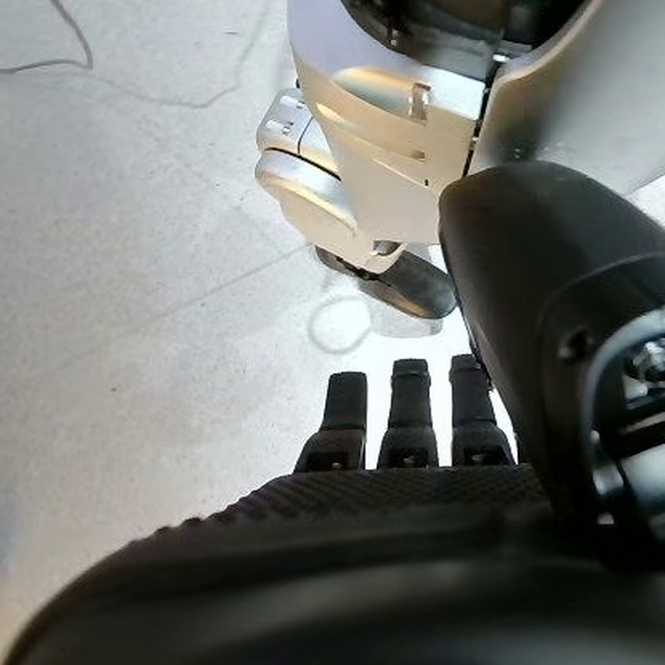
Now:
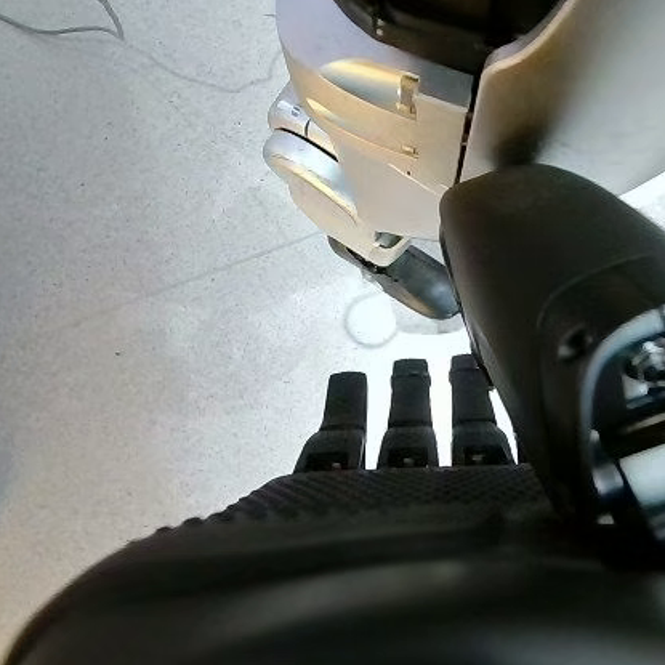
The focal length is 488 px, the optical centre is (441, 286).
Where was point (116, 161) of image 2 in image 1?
[89, 194]
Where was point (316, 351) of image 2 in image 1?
[316, 365]
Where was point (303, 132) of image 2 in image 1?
[296, 149]
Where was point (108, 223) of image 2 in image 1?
[88, 258]
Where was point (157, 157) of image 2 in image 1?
[132, 187]
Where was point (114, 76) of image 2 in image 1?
[78, 108]
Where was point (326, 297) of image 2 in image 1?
[319, 309]
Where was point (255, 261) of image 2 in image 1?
[243, 281]
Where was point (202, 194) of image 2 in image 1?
[182, 219]
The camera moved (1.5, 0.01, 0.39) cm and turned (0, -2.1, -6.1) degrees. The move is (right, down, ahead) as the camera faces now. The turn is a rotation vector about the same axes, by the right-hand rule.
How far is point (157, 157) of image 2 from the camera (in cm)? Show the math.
Match in image 1: (132, 187)
Lens distortion: small
With the camera's turn undone = (132, 187) rotated by (0, 2.1, 6.1) degrees = (168, 159)
Shift in x = 168 - 157 = 11 px
Pixels from centre = 168 - 441 = -273 px
Depth = (focal length · move right - pixels from centre · move ahead) / shift = (488 · 1.5 - (-273) · 0.39) / 11 = (732 - (-106.47)) / 11 = 838.47 / 11 = 76.2 cm
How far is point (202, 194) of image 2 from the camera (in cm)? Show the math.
Match in image 1: (182, 219)
Lens distortion: small
With the camera's turn undone = (182, 219) rotated by (0, 2.1, 6.1) degrees = (213, 195)
Shift in x = 213 - 202 = 11 px
Pixels from centre = 213 - 441 = -228 px
Depth = (focal length · move right - pixels from centre · move ahead) / shift = (488 · 1.5 - (-228) · 0.39) / 11 = (732 - (-88.92)) / 11 = 820.92 / 11 = 74.6 cm
